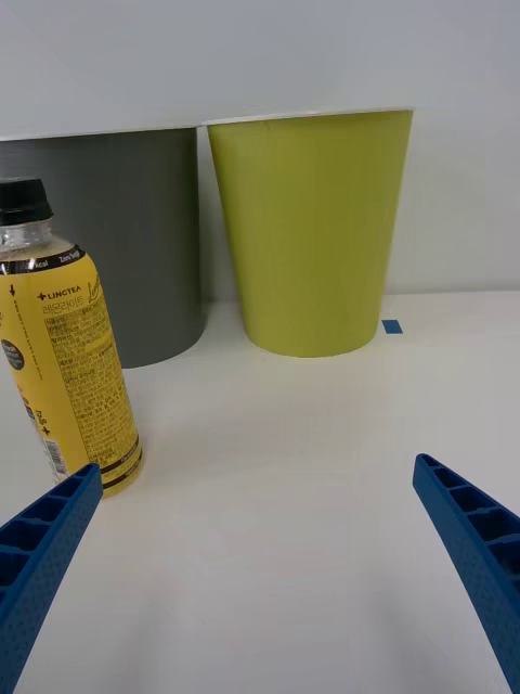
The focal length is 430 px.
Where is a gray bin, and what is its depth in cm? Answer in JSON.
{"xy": [140, 210], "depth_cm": 37.9}
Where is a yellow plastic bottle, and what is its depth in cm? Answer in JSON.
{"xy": [56, 333], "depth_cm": 23.2}
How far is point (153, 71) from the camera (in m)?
0.466
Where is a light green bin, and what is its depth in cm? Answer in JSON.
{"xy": [309, 225], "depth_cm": 37.5}
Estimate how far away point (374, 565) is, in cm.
23.8
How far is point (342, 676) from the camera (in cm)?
19.1
